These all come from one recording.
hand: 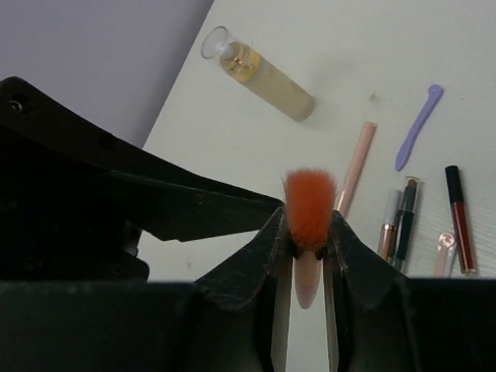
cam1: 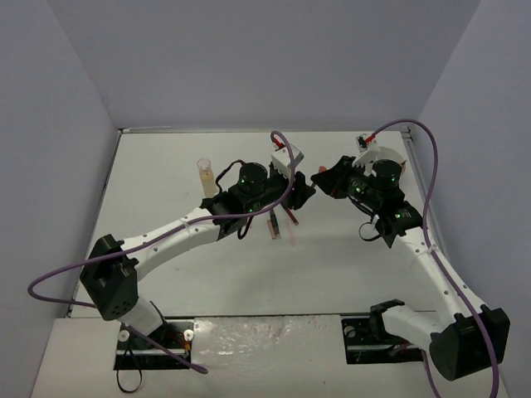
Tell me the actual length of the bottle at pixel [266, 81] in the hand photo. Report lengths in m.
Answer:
0.167 metres
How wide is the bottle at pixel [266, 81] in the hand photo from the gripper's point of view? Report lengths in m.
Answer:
0.040 metres
